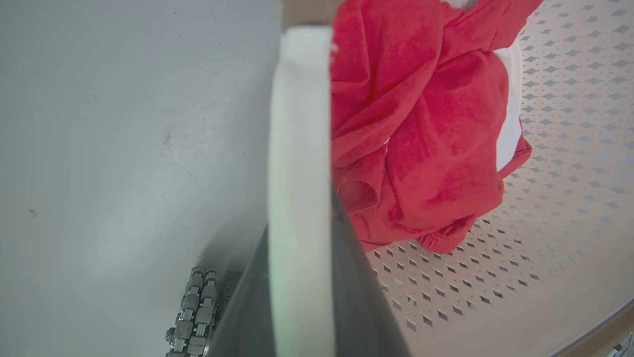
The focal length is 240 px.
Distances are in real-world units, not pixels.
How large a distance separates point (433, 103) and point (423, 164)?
44 mm

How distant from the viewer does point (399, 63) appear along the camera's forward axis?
0.16 metres

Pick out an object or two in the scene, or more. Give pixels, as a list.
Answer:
- basket wall (545, 173)

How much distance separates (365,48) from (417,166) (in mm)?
88

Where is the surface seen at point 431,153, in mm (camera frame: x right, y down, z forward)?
(81, -12, 172)

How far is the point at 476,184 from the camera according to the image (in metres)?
0.19

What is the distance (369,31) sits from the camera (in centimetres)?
15.7

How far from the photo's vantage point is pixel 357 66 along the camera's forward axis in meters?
0.16

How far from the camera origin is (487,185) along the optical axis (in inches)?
7.68

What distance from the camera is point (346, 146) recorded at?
0.16 m

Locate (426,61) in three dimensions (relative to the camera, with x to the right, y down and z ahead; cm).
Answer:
(6.9, -6.9, 15.3)

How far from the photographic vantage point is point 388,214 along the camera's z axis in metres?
0.20

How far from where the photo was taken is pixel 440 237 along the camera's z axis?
8.93 inches
